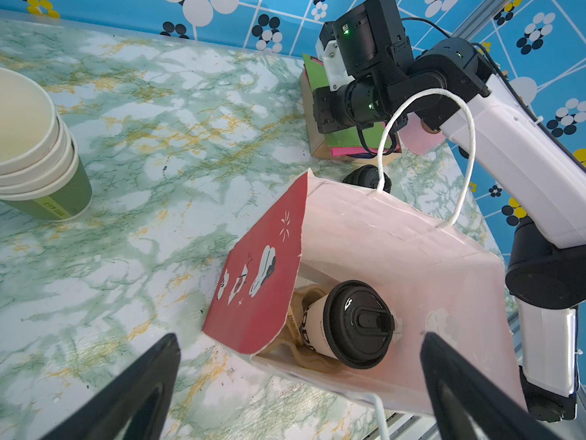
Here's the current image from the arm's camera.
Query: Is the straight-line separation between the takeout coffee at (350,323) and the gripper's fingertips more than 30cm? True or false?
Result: false
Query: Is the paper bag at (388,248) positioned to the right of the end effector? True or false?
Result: true
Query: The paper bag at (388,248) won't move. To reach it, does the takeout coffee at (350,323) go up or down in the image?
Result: up
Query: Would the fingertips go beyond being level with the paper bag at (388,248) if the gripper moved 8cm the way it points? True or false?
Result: false
